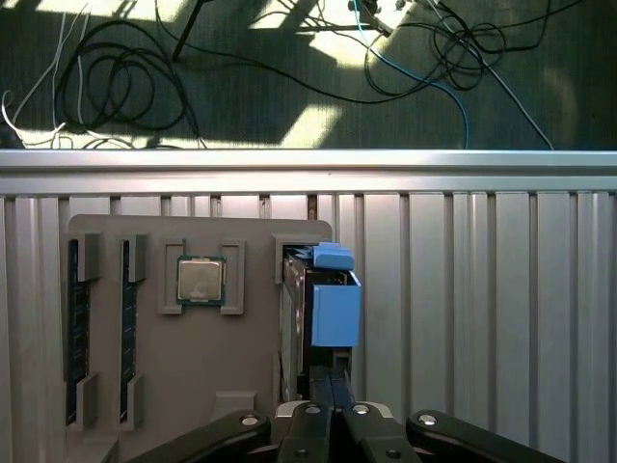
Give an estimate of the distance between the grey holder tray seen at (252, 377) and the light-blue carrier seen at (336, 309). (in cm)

18 cm

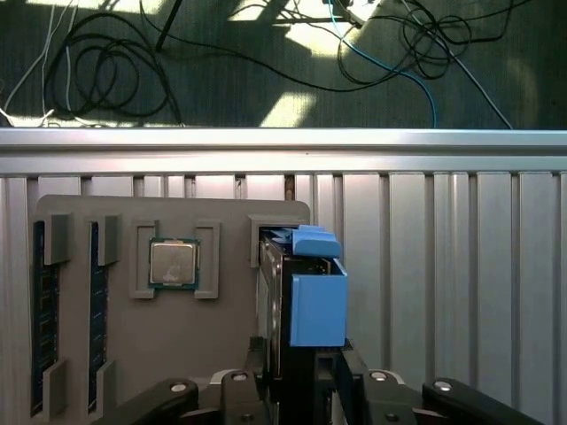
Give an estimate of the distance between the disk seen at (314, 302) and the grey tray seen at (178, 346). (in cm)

19 cm

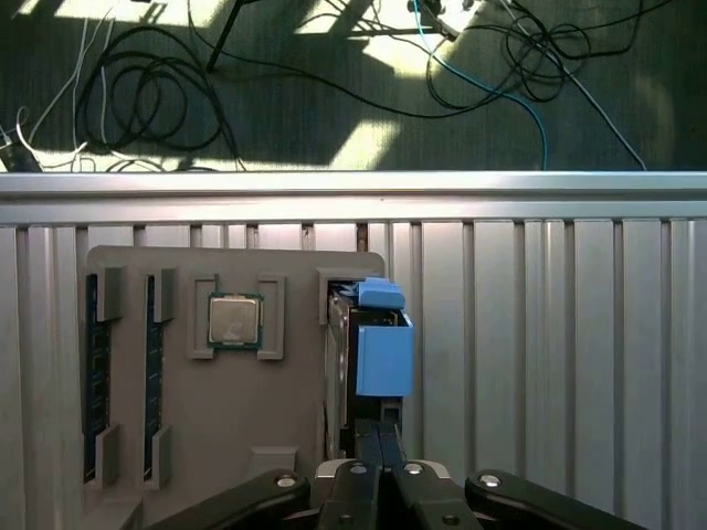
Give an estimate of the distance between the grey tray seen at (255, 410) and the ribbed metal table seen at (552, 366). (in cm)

23 cm

